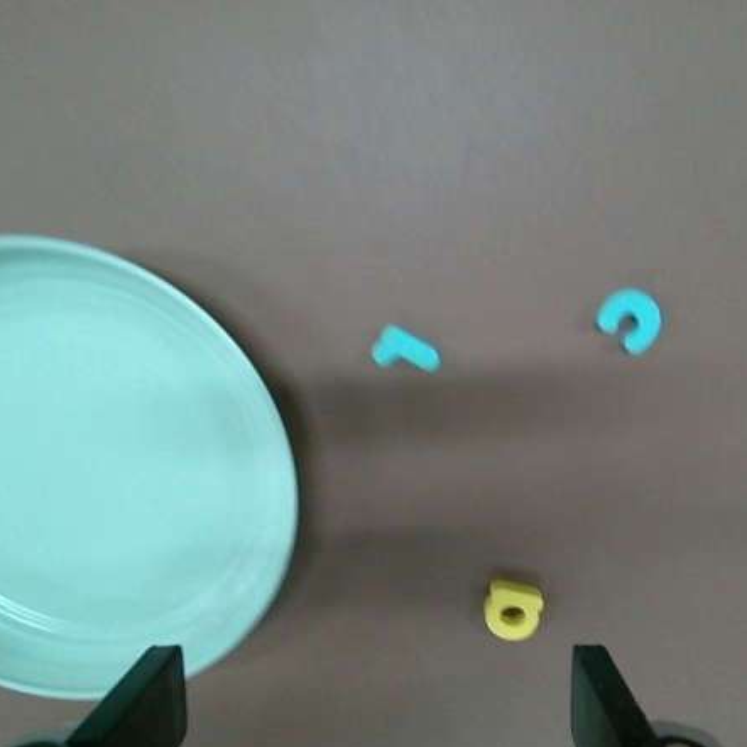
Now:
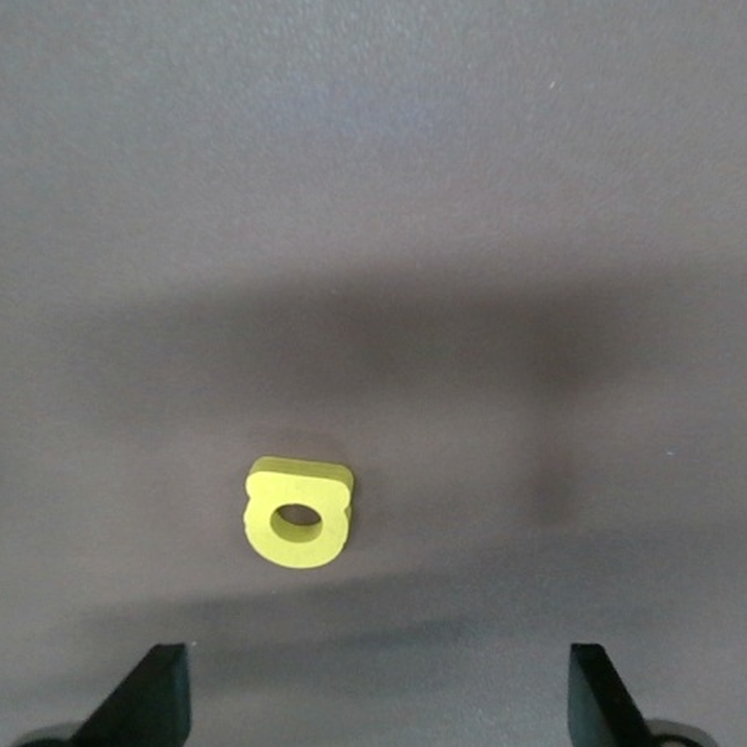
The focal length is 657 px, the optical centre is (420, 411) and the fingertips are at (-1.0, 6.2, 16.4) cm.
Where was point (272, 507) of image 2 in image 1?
[499, 609]
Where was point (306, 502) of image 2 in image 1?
[517, 605]
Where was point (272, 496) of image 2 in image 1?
[499, 602]
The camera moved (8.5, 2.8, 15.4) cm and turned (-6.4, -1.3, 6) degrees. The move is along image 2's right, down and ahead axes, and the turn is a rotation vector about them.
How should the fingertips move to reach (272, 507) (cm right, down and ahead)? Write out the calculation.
Match in image 1: (499, 609)
Lens distortion: small
Corrected for the turn = (499, 609) rotated by (6.4, 1.3, -6) degrees = (528, 522)
Disparity in x = 528 - 272 = 256 px
Pixels from centre = 528 - 420 = 108 px
Depth = (focal length * move right - pixels from centre * move ahead) / disparity = (657 * 8.5 - 108 * 15.4) / 256 = (5584.5 - 1663.2) / 256 = 3921.3 / 256 = 15.3 cm
Right of the camera = (x - centre x) * depth / focal length = (272 - 420) * 15.3 / 657 = -3.4 cm
Down from the camera = (y - centre y) * depth / focal length = (507 - 411) * 15.3 / 657 = 2.2 cm
Offset = (right, down, depth) - fingertips = (-3.4, 2.2, 15.3) - (-1.0, 6.2, 16.4) = (-2.4, -4.0, -1.1) cm
If I closed now, would that point be between the fingertips? no
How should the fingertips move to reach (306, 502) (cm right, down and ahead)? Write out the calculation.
Match in image 1: (517, 605)
Lens distortion: small
Corrected for the turn = (517, 605) rotated by (6.4, 1.3, -6) degrees = (545, 517)
Disparity in x = 545 - 306 = 239 px
Pixels from centre = 545 - 420 = 125 px
Depth = (focal length * move right - pixels from centre * move ahead) / disparity = (657 * 8.5 - 125 * 15.4) / 239 = (5584.5 - 1925) / 239 = 3659.5 / 239 = 15.3 cm
Right of the camera = (x - centre x) * depth / focal length = (306 - 420) * 15.3 / 657 = -2.7 cm
Down from the camera = (y - centre y) * depth / focal length = (502 - 411) * 15.3 / 657 = 2.1 cm
Offset = (right, down, depth) - fingertips = (-2.7, 2.1, 15.3) - (-1.0, 6.2, 16.4) = (-1.7, -4.1, -1.1) cm
If I closed now, would that point be between the fingertips? no
